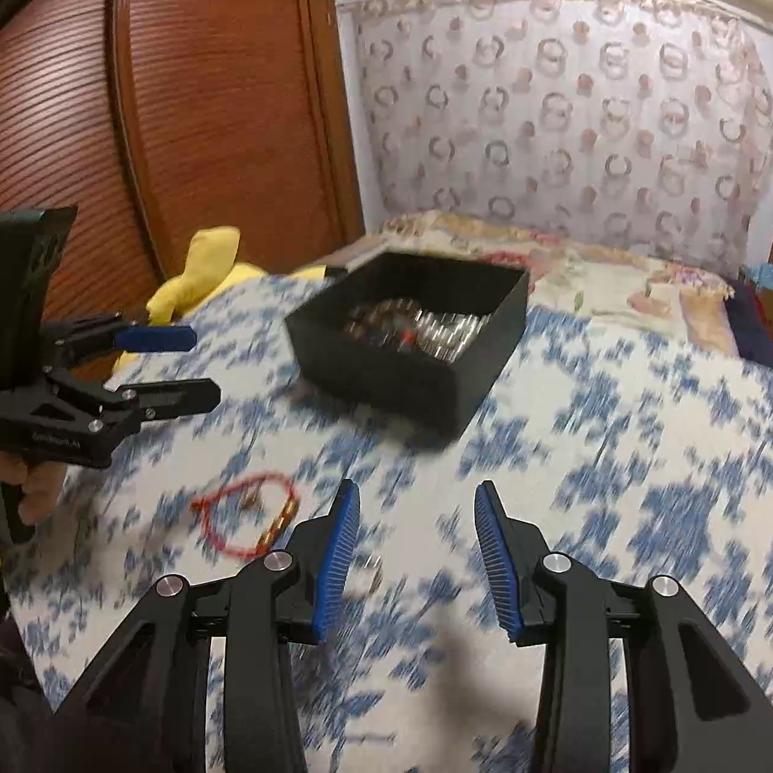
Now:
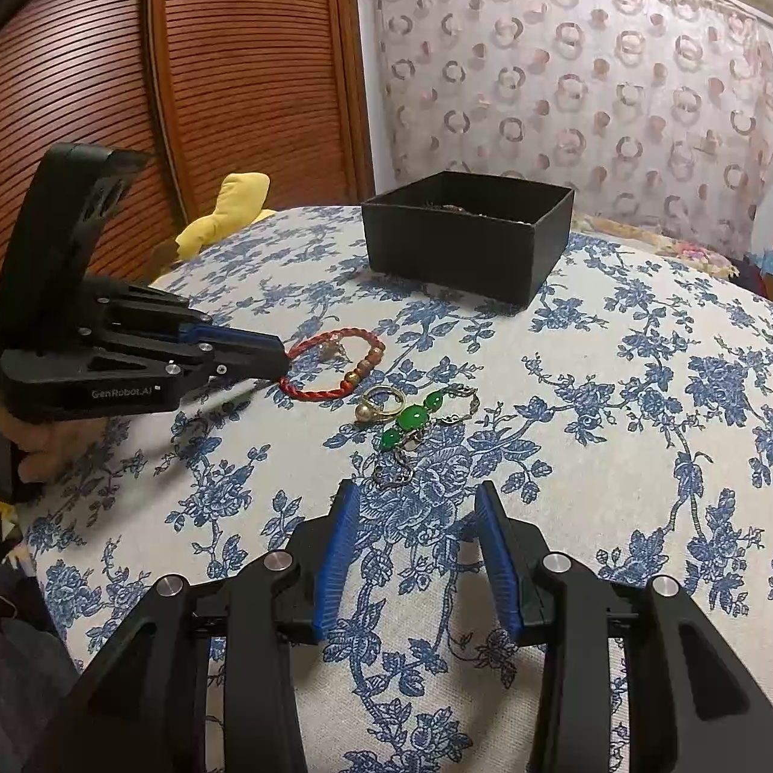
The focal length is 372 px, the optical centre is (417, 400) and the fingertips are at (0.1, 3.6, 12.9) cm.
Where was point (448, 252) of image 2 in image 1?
[371, 380]
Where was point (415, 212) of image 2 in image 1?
[333, 337]
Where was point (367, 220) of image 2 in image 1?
[293, 338]
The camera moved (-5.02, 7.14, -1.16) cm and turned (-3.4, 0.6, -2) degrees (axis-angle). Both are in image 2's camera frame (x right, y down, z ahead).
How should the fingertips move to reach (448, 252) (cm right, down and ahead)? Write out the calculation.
In image 1: (371, 380)
Lens distortion: too large to triangulate
Depth ≈ 23.1 cm
Right of the camera ≈ 2.1 cm
Down from the camera ≈ -9.7 cm
From the fingertips = (right, down, depth) - fingertips = (2.1, -9.7, 23.1) - (0.1, 3.6, 12.9) = (2.0, -13.3, 10.2) cm
Between the fingers? no
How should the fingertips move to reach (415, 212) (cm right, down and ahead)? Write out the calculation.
In image 1: (333, 337)
Lens distortion: too large to triangulate
Depth ≈ 22.1 cm
Right of the camera ≈ -0.1 cm
Down from the camera ≈ -12.3 cm
From the fingertips = (right, down, depth) - fingertips = (-0.1, -12.3, 22.1) - (0.1, 3.6, 12.9) = (-0.2, -15.9, 9.2) cm
Between the fingers? no
